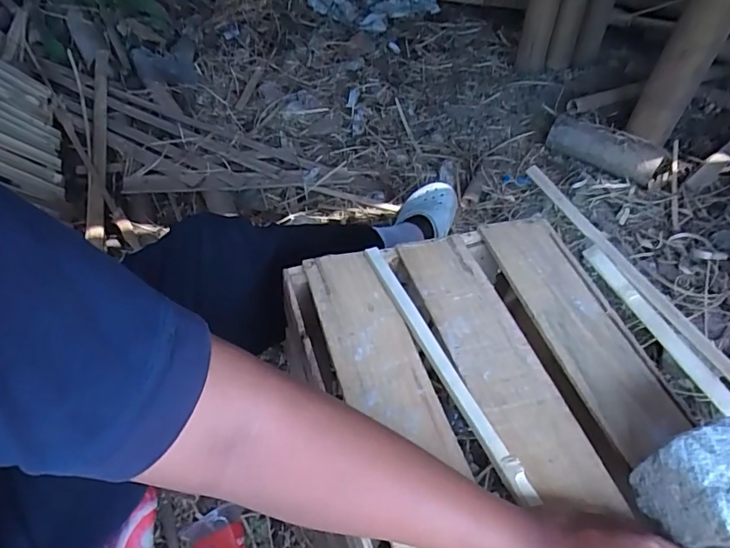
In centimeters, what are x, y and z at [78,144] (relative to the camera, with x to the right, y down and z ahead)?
(-62.3, -28.2, 108.3)

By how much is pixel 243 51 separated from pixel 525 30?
2.646 feet

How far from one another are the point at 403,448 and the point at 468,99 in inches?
48.37

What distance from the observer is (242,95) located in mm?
1319

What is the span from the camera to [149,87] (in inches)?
47.32

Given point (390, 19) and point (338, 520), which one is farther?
point (390, 19)

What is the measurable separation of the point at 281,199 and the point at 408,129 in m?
0.418

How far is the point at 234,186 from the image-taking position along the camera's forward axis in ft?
3.457

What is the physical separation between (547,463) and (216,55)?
4.350 feet

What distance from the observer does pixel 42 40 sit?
1.207m

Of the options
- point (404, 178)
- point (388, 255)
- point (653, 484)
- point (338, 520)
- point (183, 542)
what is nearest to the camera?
point (338, 520)

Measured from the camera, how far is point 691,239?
104.8 cm

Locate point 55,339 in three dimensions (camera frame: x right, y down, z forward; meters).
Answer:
(-0.140, 0.029, 0.225)

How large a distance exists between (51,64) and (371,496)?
1.281m

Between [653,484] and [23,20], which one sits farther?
[23,20]

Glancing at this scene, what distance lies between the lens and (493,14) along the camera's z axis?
1.569 metres

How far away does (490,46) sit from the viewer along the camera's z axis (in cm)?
152.8

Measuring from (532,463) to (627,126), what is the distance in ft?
3.333

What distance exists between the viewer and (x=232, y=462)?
0.290 m

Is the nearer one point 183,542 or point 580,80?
point 183,542

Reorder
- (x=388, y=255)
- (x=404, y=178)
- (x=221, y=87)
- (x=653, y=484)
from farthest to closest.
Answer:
(x=221, y=87) → (x=404, y=178) → (x=388, y=255) → (x=653, y=484)

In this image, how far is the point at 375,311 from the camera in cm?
55.9

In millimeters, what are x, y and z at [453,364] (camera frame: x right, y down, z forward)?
(92, 95, 522)
